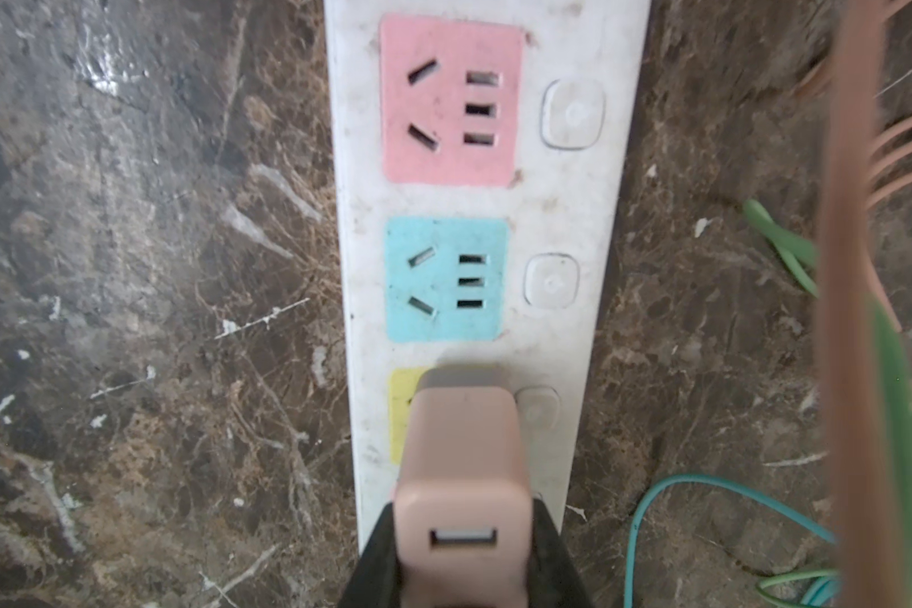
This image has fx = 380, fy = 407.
**Please tell me whether the white power strip or the pink plug is farther from the camera.
(A) the white power strip (B) the pink plug**
A

**Tell me if the pink socket located at (451,100) would slide into a 6 cm opening without touching the sides.
(A) Yes (B) No**
A

**is the light blue socket located at (448,281) thinner than 1.6 cm across
(A) Yes (B) No**
B

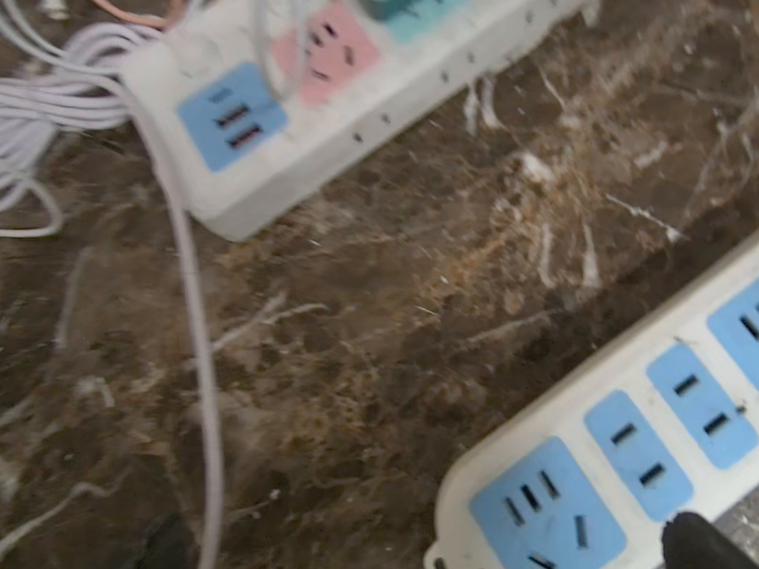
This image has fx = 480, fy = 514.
**is the blue strip thinner than 3 cm across
(A) No (B) Yes**
B

